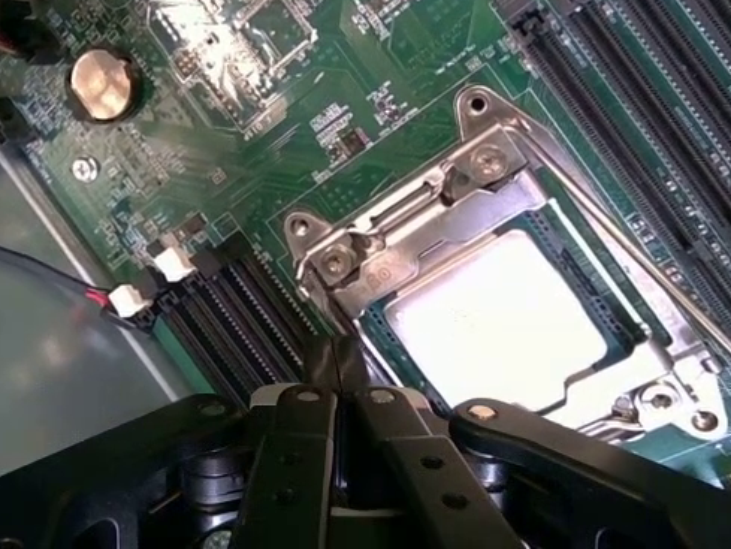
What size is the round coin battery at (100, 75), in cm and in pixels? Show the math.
Real span ≈ 2.1 cm
Edges: (85, 53), (126, 114)
Span in the image = √((126 - 85)² + (114 - 53)²) = 73 px
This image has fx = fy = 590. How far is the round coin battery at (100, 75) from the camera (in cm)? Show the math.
Depth = focal length · real span / span in the image = 590 · 2.1 / 73 = 17.0 cm
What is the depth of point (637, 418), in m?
0.141
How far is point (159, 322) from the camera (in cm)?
18.2
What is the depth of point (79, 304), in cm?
17.4
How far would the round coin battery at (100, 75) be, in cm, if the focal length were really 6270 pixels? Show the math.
Depth = focal length · real span / span in the image = 6270 · 2.1 / 73 = 180.4 cm
